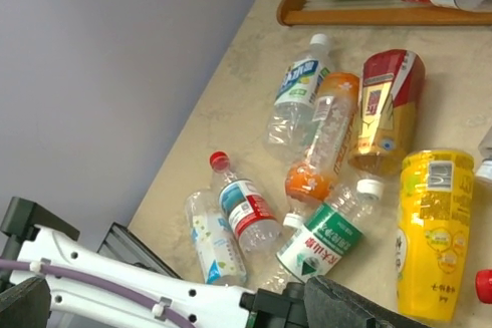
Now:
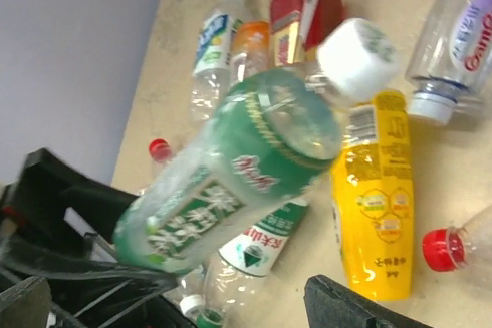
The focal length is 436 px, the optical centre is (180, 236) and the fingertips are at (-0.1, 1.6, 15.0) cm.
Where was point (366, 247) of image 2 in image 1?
[426, 273]
